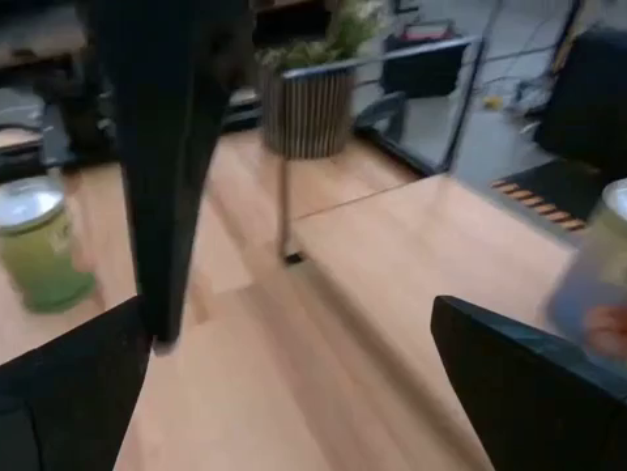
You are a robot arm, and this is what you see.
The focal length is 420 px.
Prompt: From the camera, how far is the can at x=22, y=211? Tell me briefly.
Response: The z-distance from the camera to the can at x=22, y=211 is 32.0 centimeters.

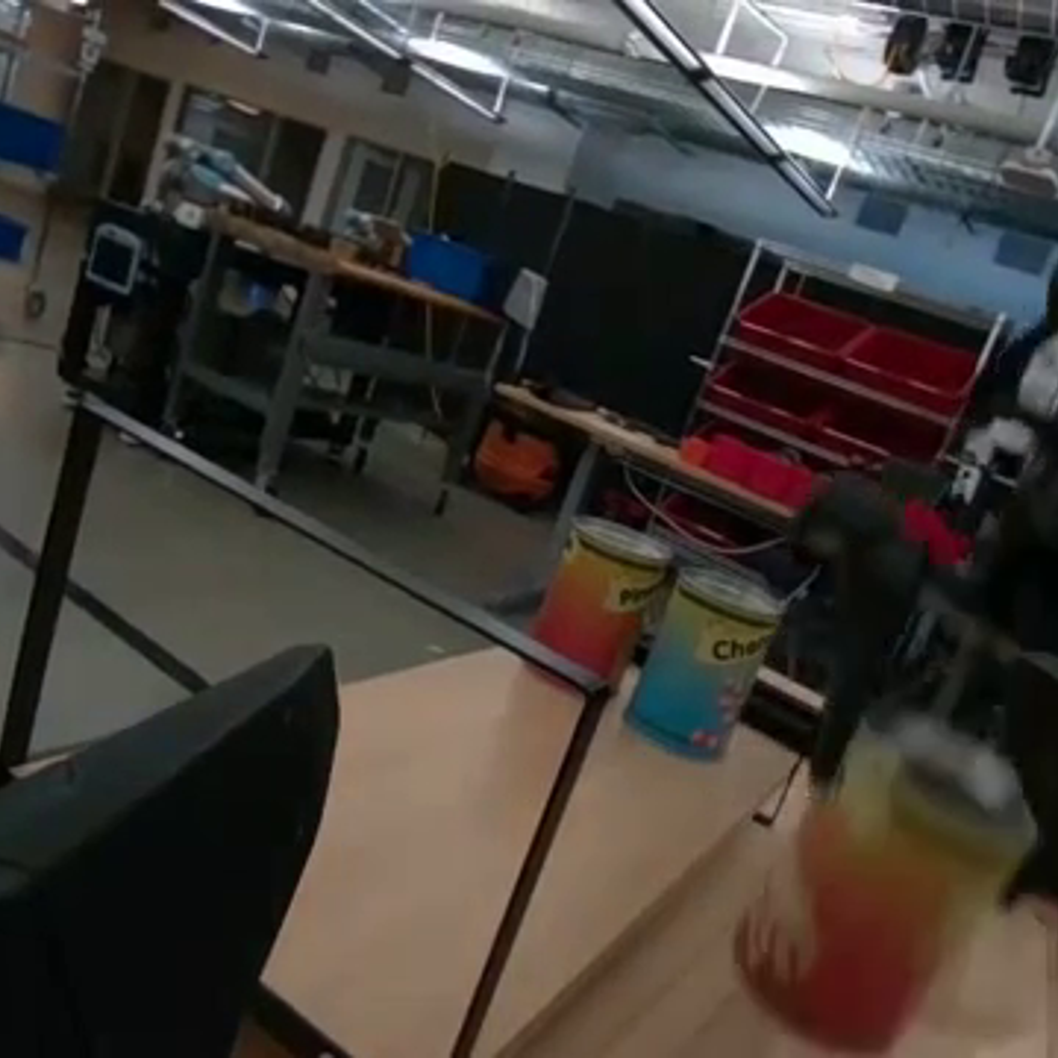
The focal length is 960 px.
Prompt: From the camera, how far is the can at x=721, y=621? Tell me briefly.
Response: The z-distance from the camera to the can at x=721, y=621 is 56.1 centimeters.

